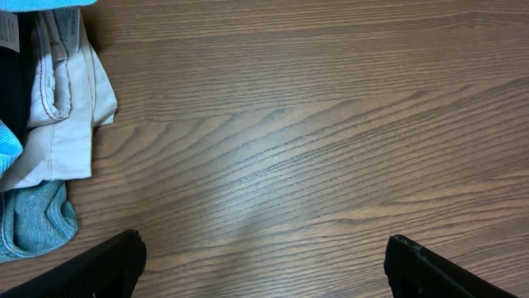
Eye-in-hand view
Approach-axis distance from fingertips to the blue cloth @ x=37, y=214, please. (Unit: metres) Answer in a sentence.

Moving straight along its axis, the tool tip reaches the level of the blue cloth @ x=37, y=214 after 0.085 metres.

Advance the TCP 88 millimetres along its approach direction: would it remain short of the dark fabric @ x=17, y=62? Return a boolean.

True

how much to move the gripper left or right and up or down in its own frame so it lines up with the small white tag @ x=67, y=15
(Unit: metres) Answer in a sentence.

The alignment correction needed for the small white tag @ x=67, y=15 in the tool frame is 0.168 metres left and 0.075 metres up.

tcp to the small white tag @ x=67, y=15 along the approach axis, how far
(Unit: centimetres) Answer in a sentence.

In the pointing direction, the distance still to close between the jaws and the small white tag @ x=67, y=15 is 18.2 centimetres.

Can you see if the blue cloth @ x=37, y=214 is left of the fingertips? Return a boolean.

True

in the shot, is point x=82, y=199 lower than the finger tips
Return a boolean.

False.

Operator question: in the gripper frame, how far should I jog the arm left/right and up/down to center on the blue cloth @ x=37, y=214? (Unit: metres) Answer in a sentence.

To center the blue cloth @ x=37, y=214 on the tool axis, the gripper moves 0.169 metres left and 0.058 metres down.

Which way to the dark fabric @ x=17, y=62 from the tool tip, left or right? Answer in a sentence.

To line up with the dark fabric @ x=17, y=62, the gripper must shift left.

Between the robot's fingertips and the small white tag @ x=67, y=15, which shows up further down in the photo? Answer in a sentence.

The robot's fingertips are further down in the photo.

